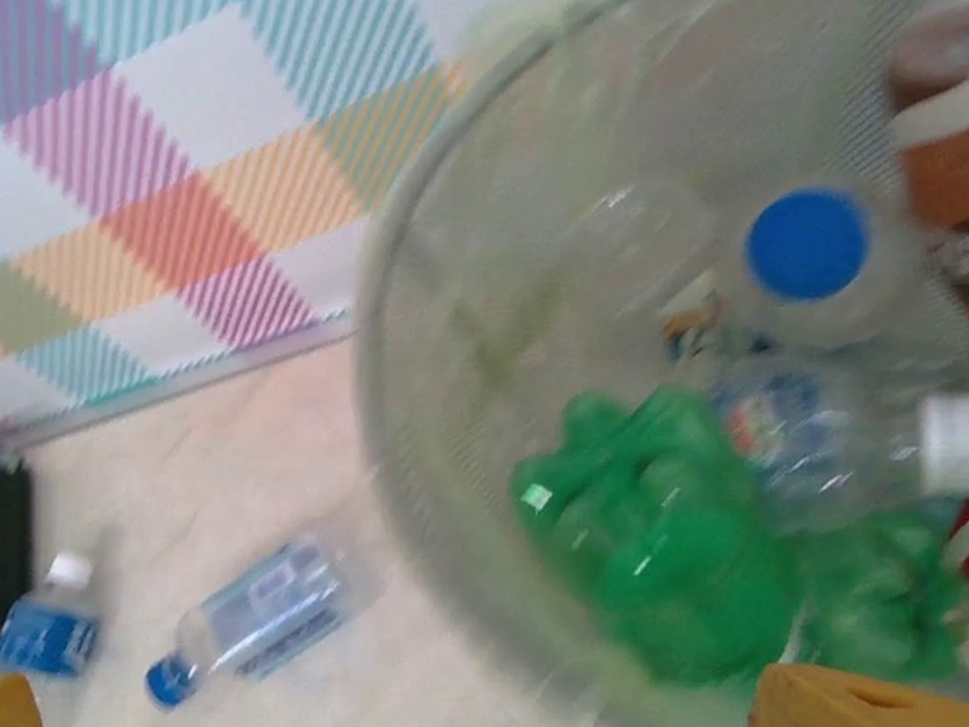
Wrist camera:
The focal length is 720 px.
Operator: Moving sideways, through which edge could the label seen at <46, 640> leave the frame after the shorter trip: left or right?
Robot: Left
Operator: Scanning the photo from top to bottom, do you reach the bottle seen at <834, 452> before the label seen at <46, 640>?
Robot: Yes
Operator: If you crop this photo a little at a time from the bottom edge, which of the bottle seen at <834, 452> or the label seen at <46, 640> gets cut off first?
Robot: The label
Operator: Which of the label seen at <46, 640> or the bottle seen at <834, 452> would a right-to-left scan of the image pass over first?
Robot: The bottle
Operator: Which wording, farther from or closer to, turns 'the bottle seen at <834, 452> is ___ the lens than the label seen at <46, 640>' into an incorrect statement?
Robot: Farther from
